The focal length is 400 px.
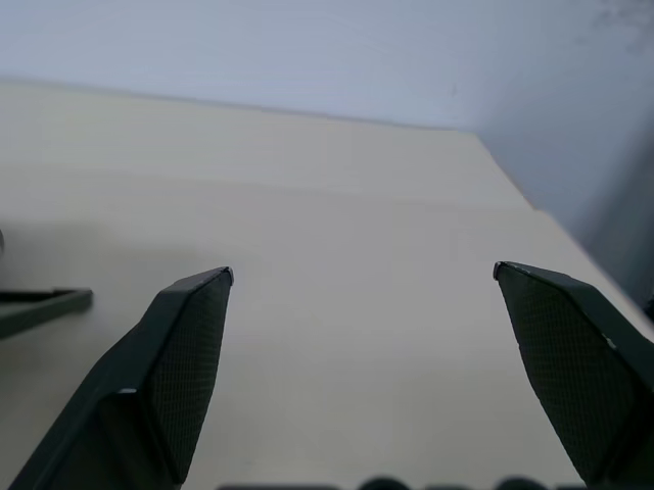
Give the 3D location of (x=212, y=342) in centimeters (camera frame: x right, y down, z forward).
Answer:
(-2.4, 2.1, 8.8)

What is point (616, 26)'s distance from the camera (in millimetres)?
569

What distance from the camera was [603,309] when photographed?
7.1 cm

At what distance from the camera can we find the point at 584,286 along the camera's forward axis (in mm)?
77

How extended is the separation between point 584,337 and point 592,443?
18 mm

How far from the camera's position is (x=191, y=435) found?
75 millimetres

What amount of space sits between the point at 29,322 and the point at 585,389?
0.218 metres

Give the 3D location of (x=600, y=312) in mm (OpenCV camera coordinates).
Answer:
(49, 12, 70)

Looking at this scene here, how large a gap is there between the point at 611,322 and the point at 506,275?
3.3 cm

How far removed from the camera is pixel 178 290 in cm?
7.8

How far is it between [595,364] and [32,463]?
8.6 cm

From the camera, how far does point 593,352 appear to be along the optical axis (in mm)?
68

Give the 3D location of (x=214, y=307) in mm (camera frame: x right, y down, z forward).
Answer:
(-24, 14, 89)

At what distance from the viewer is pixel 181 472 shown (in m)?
0.070

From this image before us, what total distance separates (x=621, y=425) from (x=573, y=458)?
17 millimetres

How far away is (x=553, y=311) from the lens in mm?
79

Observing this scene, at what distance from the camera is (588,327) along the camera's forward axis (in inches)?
2.71

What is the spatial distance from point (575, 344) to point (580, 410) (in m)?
0.012
